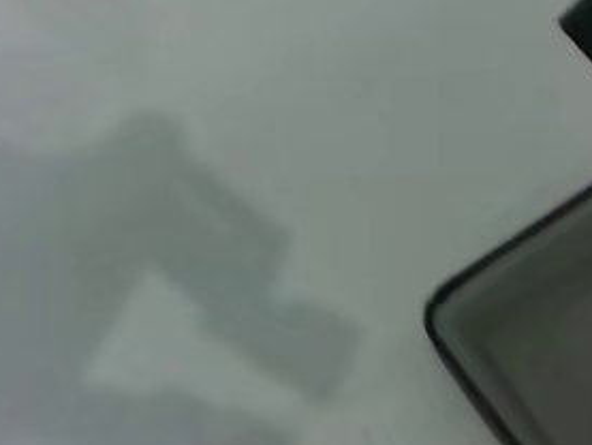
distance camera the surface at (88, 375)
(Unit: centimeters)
Approximately 26.8 centimeters

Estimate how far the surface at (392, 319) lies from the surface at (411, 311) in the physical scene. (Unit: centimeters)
Approximately 0.4 centimeters

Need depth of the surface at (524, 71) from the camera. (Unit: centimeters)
Approximately 27.5 centimeters

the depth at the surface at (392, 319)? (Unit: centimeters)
Approximately 25.6 centimeters

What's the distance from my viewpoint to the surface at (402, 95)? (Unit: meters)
Approximately 0.280 meters

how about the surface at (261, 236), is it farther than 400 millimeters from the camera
No

